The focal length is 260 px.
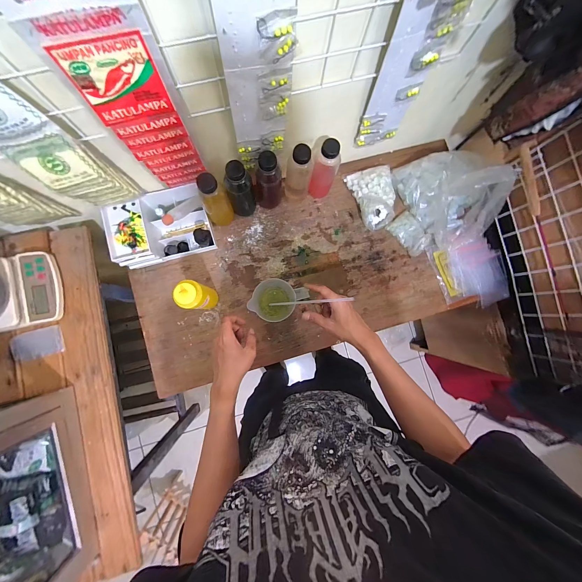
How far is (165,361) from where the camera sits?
2.194 ft

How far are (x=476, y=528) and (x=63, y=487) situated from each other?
68.1cm

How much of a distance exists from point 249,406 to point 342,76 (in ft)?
2.59

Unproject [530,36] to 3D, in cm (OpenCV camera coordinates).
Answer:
(35.7, -38.0, 38.1)

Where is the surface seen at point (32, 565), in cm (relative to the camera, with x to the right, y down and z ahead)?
(-47.1, 50.1, 46.6)

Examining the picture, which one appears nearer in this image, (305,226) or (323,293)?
(323,293)

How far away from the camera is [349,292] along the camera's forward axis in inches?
28.47

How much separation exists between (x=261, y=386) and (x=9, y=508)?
0.53 metres

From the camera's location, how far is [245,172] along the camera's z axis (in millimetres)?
555

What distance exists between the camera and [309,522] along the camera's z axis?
0.799 ft

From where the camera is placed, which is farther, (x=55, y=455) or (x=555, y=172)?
(x=555, y=172)

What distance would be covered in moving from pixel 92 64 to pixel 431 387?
1699 millimetres

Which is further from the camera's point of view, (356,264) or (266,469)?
(356,264)

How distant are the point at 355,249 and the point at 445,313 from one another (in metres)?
0.61

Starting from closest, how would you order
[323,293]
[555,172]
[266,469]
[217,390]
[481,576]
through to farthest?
[481,576]
[266,469]
[217,390]
[323,293]
[555,172]

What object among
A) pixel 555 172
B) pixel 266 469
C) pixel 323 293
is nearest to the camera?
pixel 266 469

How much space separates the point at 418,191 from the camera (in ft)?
2.26

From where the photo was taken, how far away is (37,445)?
499 millimetres

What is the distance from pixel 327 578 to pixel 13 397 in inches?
29.38

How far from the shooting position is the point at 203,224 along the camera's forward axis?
2.341 ft

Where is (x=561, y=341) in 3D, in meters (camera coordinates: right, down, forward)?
(0.672, 0.125, 0.634)

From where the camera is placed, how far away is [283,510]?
26.2 cm

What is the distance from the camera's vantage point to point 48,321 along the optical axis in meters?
0.56
